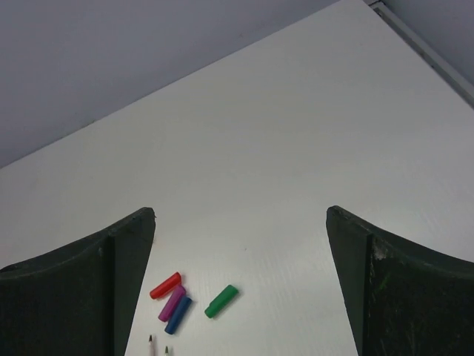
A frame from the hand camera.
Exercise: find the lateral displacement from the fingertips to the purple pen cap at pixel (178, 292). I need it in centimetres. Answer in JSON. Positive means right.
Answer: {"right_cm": -7.1}
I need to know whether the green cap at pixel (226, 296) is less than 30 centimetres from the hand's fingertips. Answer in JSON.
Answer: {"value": true}
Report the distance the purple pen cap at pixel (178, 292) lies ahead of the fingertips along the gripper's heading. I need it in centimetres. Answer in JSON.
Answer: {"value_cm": 2.8}
